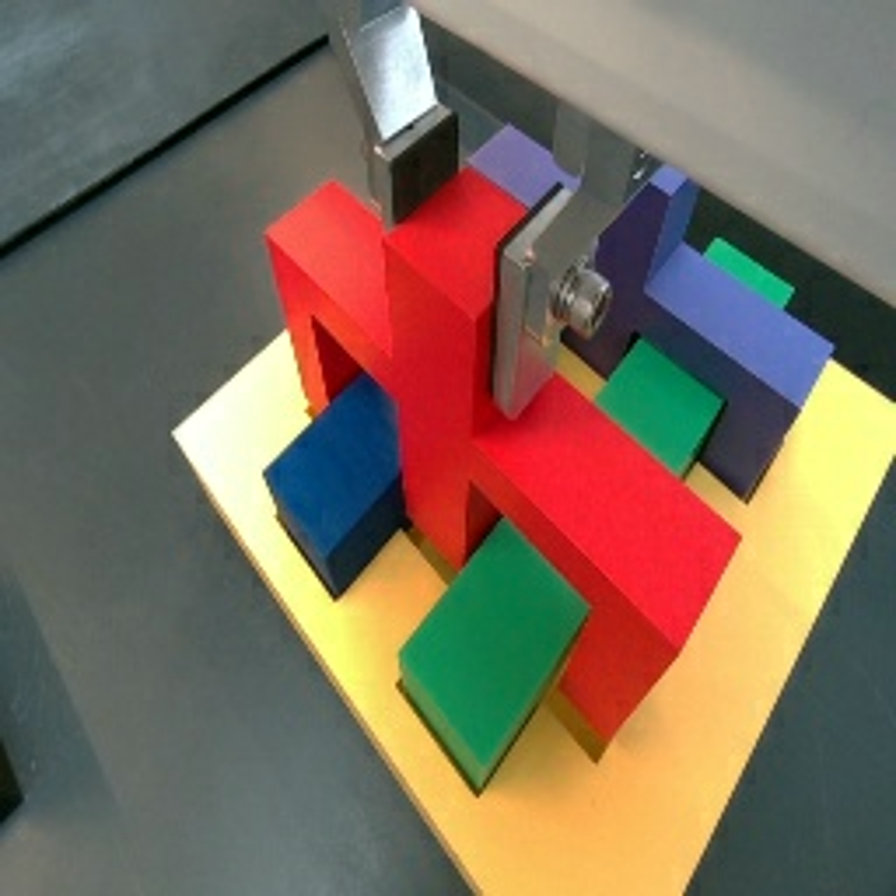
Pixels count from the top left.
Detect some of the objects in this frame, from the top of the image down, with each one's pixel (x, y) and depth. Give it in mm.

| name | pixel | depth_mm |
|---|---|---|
| green block | [722, 253] | 243 |
| purple block | [764, 365] | 194 |
| green block | [670, 411] | 206 |
| blue block | [337, 491] | 196 |
| green block | [481, 663] | 169 |
| yellow board | [638, 820] | 174 |

